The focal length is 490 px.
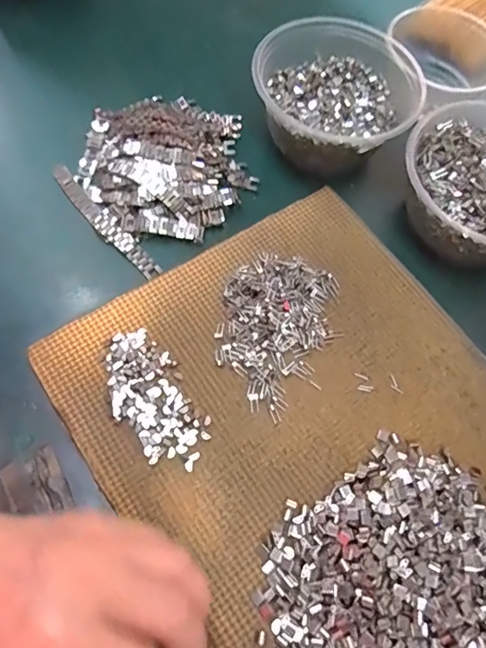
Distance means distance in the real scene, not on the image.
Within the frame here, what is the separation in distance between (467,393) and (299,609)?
181mm

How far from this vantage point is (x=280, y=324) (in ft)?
1.124

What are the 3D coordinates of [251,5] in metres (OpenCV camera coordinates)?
(0.009, -0.344, 0.530)

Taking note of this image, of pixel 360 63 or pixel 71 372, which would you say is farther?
pixel 360 63

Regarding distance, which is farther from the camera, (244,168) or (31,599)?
(244,168)

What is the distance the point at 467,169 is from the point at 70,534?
35.0cm

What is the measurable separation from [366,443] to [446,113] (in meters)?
0.259

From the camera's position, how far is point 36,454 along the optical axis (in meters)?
0.304

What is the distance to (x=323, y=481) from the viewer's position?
305 millimetres

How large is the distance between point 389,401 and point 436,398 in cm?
3.4

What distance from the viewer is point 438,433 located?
1.070 feet

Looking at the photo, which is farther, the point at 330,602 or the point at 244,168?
the point at 244,168

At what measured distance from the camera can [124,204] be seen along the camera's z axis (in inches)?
15.01

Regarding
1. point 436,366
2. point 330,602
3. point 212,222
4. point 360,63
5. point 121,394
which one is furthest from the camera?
point 360,63

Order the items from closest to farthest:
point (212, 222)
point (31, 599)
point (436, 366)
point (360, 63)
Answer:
point (31, 599) < point (436, 366) < point (212, 222) < point (360, 63)

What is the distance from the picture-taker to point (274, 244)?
377 mm

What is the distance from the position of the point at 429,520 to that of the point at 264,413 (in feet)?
0.380

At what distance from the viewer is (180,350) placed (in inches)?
13.13

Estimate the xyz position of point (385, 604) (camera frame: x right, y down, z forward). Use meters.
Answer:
(0.078, 0.154, 0.268)

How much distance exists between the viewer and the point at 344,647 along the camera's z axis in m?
0.264

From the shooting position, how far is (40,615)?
198mm

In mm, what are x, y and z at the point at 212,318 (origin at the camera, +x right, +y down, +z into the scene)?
(-22, -4, 345)

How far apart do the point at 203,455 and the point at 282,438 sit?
0.052m
